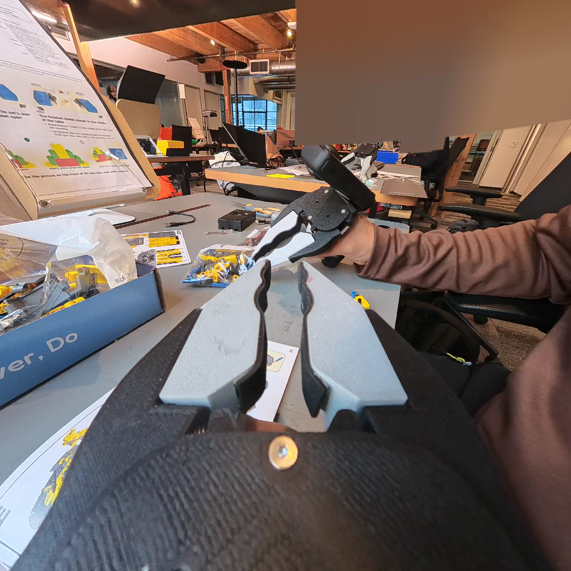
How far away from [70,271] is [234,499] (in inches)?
10.94

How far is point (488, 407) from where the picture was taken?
10.26 inches

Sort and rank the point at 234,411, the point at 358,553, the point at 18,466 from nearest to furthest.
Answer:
the point at 358,553, the point at 234,411, the point at 18,466

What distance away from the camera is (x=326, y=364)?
0.239 feet

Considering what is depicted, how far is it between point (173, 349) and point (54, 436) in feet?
0.49

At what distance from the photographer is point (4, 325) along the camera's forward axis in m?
0.17

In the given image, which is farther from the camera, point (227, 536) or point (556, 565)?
point (556, 565)

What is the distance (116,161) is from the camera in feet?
1.70

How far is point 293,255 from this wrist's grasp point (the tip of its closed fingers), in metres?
0.16

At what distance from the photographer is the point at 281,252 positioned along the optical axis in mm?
322

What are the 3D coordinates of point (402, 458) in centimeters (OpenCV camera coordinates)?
(2.4, 3.5, 4.9)

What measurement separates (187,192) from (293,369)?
2644 mm

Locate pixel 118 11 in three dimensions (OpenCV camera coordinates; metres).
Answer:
(-2.939, -4.810, 4.209)

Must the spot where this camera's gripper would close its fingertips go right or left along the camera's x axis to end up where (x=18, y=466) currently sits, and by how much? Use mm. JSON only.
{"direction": "left", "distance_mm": 163}

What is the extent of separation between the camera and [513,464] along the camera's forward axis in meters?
0.20

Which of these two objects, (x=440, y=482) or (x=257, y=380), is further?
(x=257, y=380)

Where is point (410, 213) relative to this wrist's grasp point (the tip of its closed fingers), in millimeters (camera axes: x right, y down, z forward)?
(381, -206, 580)

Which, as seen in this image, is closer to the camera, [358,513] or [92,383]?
[358,513]

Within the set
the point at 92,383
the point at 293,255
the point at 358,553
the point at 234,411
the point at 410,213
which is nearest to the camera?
the point at 358,553

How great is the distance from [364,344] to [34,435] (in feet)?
0.75

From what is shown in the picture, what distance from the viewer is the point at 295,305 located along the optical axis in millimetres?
310

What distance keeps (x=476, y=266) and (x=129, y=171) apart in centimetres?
69.0

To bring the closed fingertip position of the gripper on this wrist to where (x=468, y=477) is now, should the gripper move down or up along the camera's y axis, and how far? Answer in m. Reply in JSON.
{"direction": "down", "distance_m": 0.055}

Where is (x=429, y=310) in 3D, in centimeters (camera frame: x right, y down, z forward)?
(44.1, 7.7, 73.2)

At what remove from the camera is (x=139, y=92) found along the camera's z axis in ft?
5.27

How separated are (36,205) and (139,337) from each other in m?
0.32

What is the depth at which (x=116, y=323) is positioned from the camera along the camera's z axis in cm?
23.4
